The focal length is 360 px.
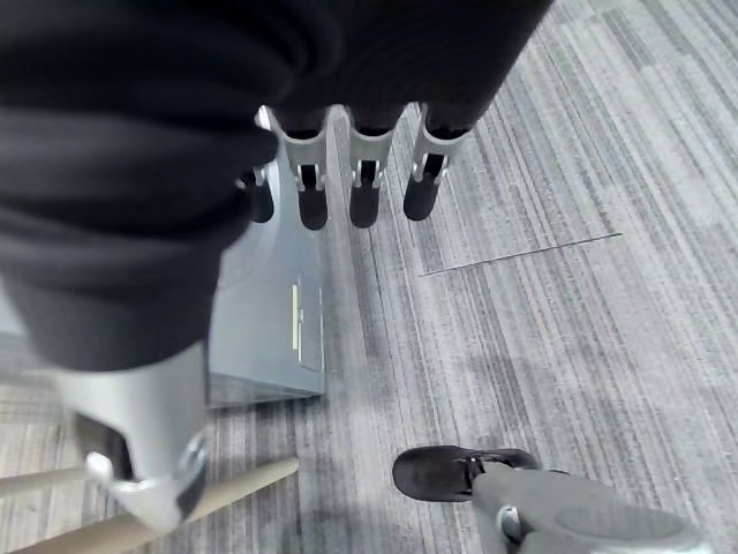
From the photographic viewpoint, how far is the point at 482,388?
510 millimetres

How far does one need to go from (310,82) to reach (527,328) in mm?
525

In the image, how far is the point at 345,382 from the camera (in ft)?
1.838

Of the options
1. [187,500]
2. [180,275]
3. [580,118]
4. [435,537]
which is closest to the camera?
[180,275]

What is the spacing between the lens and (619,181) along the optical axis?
55.3 cm

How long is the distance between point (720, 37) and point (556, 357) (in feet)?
2.057

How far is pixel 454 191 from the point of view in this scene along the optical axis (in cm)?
61.2

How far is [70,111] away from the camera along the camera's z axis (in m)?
0.042

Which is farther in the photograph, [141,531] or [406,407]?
[406,407]

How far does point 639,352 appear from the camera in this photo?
47.9 centimetres

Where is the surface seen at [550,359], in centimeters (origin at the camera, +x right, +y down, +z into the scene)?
(26.3, 8.5, 50.1)

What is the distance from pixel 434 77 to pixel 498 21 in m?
0.013

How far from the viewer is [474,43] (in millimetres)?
64

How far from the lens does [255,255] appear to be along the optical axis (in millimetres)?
411

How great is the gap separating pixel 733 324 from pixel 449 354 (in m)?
0.361

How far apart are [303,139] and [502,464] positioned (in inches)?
16.51

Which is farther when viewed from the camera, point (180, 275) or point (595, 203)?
point (595, 203)

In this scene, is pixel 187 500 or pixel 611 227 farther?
pixel 611 227

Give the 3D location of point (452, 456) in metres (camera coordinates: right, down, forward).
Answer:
(0.121, 0.210, 0.479)

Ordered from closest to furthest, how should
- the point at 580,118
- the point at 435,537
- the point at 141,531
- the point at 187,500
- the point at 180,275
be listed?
1. the point at 180,275
2. the point at 187,500
3. the point at 141,531
4. the point at 435,537
5. the point at 580,118

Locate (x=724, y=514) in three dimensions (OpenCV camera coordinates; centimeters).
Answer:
(41.7, 24.8, 40.5)

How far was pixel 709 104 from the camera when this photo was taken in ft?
1.836
